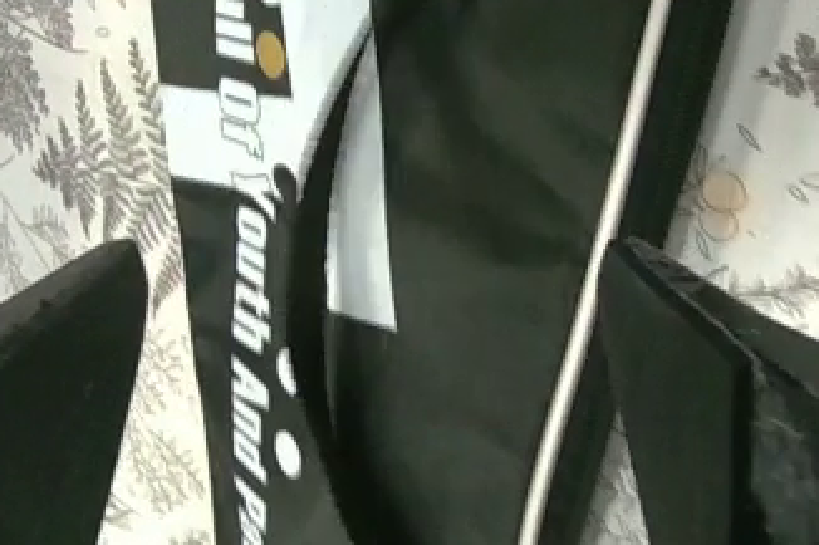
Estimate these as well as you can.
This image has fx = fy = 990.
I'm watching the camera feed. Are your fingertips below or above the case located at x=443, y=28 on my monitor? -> below
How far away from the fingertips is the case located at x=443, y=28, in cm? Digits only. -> 8.7
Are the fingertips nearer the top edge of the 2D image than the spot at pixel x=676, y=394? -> yes
